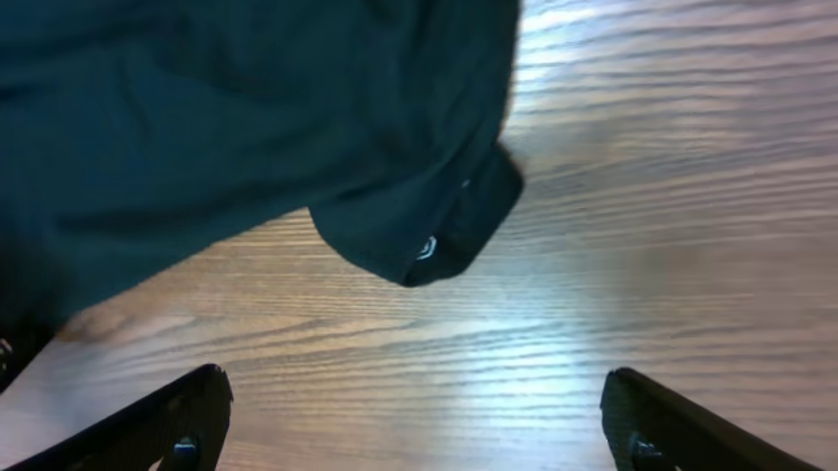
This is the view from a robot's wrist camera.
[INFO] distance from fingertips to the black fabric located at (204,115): 243 mm
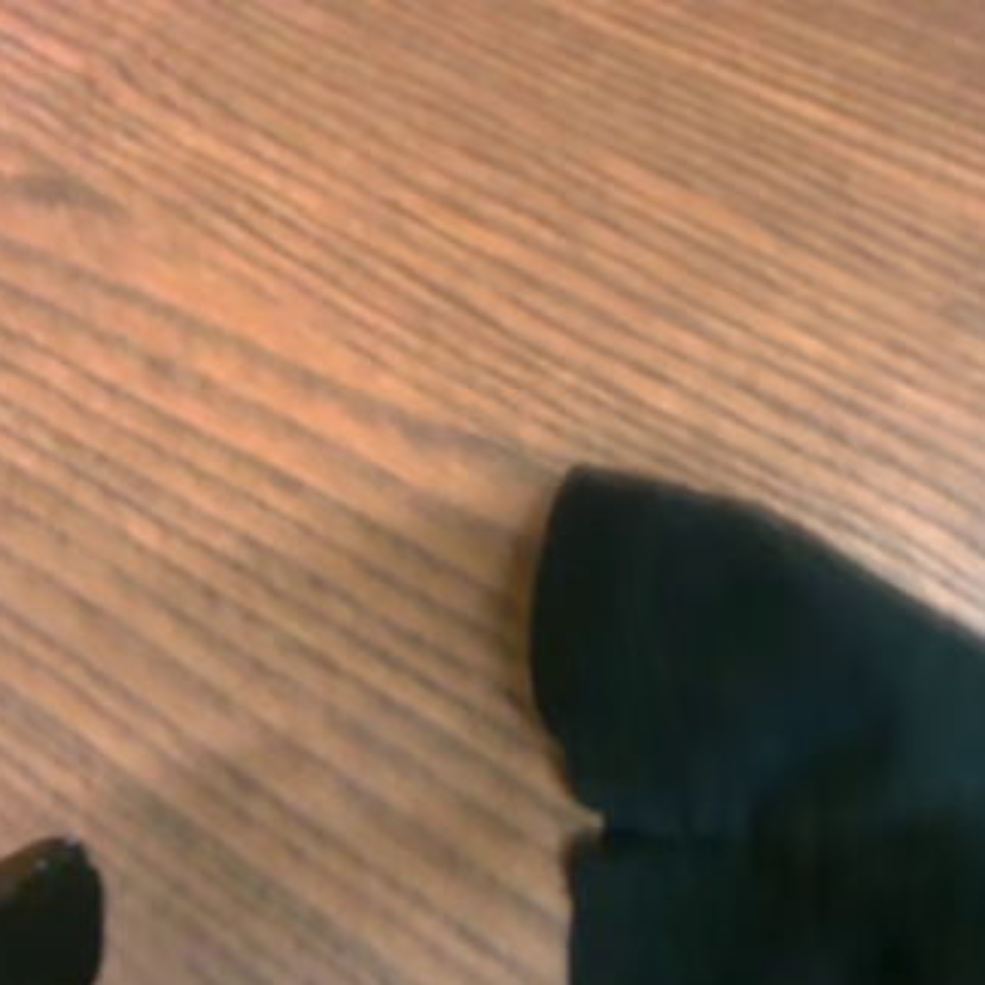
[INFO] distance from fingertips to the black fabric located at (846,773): 74 mm
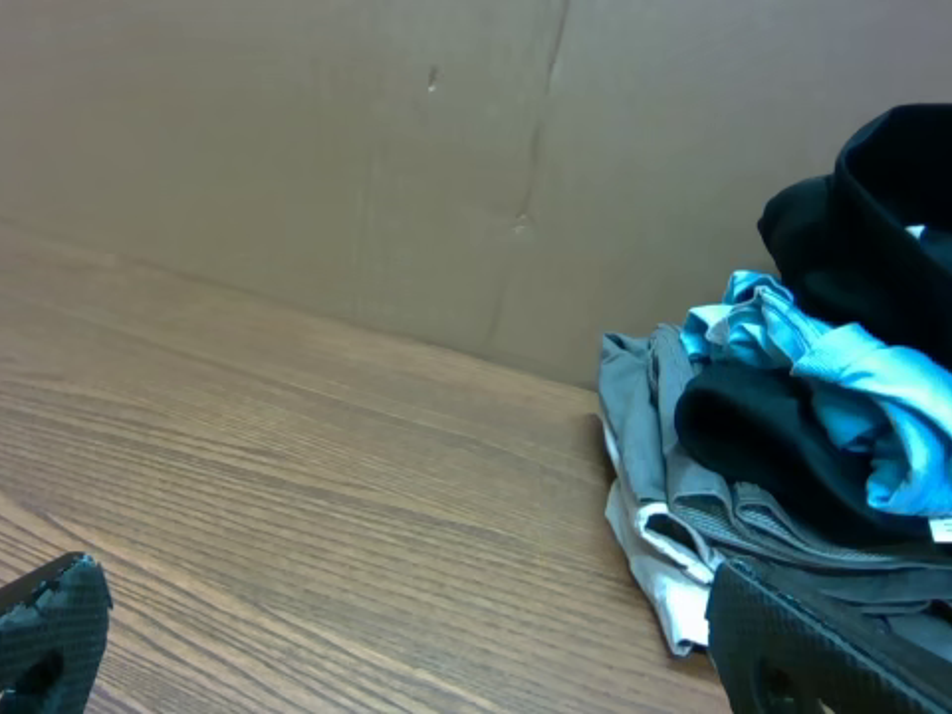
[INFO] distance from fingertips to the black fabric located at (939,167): 390 mm
